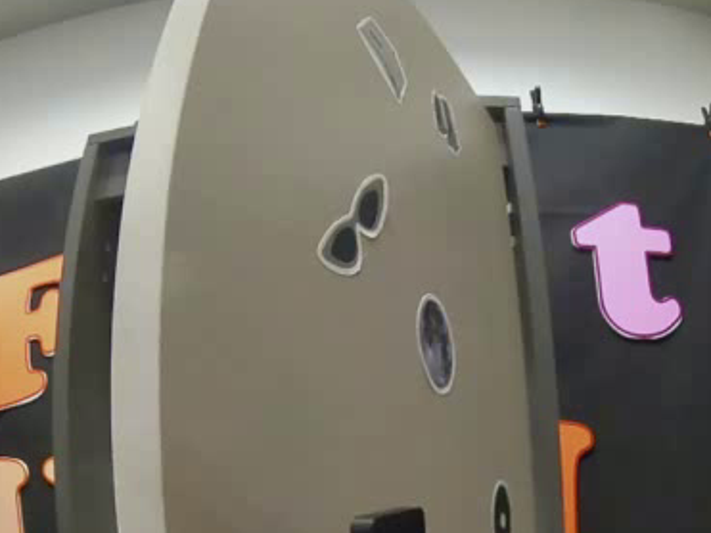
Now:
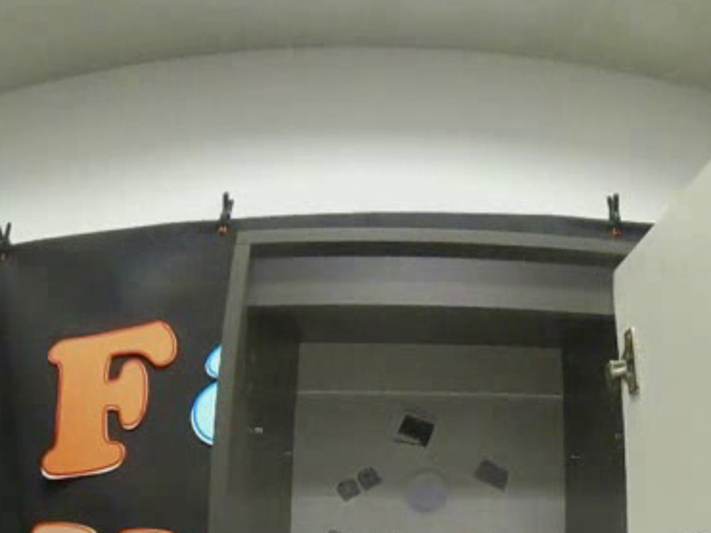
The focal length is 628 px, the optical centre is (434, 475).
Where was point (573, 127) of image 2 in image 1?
[506, 34]
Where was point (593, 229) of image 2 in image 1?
[517, 121]
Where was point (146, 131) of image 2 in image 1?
[72, 77]
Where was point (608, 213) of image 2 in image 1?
[532, 106]
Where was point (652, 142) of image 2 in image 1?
[591, 49]
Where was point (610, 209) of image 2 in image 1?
[533, 103]
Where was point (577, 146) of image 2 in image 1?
[510, 52]
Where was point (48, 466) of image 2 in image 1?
out of view
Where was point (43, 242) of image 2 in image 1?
out of view
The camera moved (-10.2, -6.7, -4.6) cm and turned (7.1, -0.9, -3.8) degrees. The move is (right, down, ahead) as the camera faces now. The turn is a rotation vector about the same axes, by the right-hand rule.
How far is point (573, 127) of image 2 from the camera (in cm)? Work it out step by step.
Same point in image 1: (506, 34)
Lens distortion: too large to triangulate
Depth by eye ≈ 164.8 cm
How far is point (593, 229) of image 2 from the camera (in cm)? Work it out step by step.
Same point in image 1: (517, 121)
Lens distortion: too large to triangulate
Depth by eye ≈ 115.4 cm
